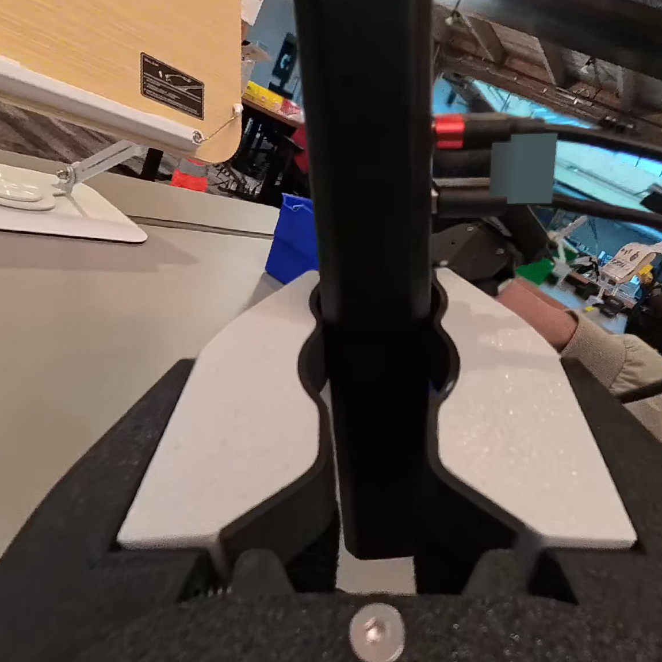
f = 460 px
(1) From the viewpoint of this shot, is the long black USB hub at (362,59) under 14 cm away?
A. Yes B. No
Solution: A
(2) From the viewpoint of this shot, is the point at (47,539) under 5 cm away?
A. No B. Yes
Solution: A
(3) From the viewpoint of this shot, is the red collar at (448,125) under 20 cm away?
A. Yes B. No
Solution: A
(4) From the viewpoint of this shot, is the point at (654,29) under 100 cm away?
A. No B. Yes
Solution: A
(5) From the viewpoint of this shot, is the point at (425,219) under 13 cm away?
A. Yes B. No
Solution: A
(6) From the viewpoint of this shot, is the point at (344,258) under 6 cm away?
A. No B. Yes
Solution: A
